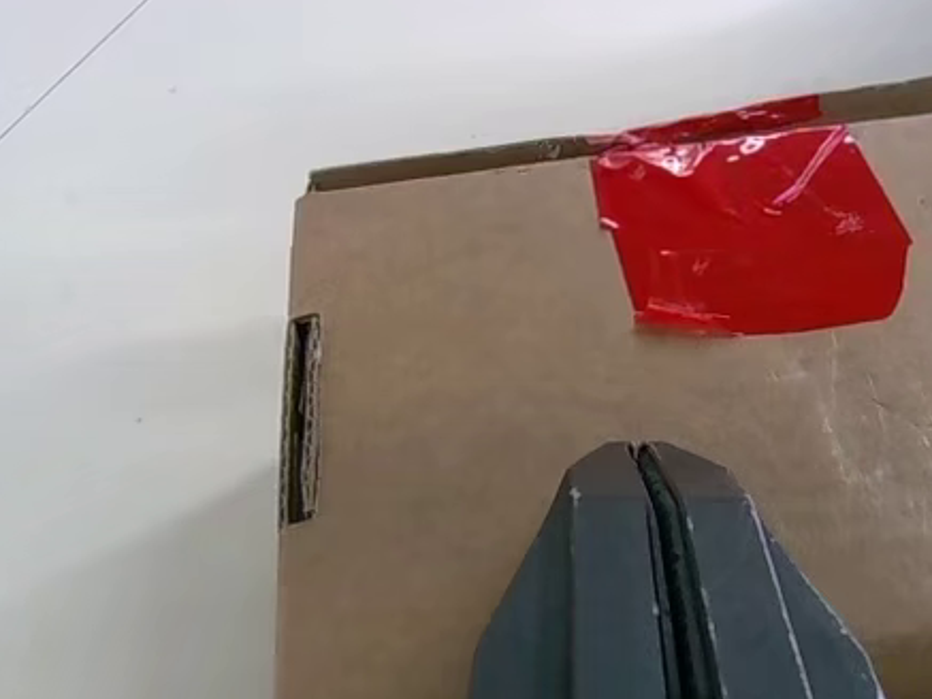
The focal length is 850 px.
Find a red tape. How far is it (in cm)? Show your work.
Pixel: (753, 226)
Endpoints: (618, 252), (888, 198)
Apparent span = √((888 − 618)² + (252 − 198)²) = 275 px
Physical span ≈ 4.1 cm
Distance from the camera = focal length × physical span ÷ apparent span = 850 × 4.1 ÷ 275 = 12.7 cm
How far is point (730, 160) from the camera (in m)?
0.131
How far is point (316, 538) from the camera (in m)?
0.098
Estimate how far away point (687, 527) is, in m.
0.073
